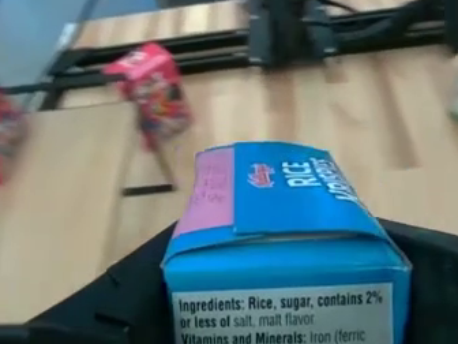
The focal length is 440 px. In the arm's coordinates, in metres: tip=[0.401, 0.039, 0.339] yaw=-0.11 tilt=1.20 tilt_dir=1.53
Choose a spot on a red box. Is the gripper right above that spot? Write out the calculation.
Red box: pixel (146, 74)
Spot straight below the gripper: (271, 238)
Offset right in the image ≈ -0.138 m
Offset up in the image ≈ 0.373 m
Image right, in the arm's axes = (cos(yaw), sin(yaw)) = (cos(-0.11), sin(-0.11)) = (0.994, -0.110)
Image up, in the arm's axes = (-sin(yaw), cos(yaw)) = (0.110, 0.994)
Move = offset right * image right + offset up * image up = -0.138 * (0.994, -0.110) + 0.373 * (0.110, 0.994) = (-0.096, 0.386) m
Goal = tip + move = (0.401, 0.039) + (-0.096, 0.386) = (0.305, 0.425) m
Distance to move = sqrt((-0.096)^2 + 0.386^2) = 0.398 m
Lined up (within 0.02 m)? 0.398 >= 0.02, so no
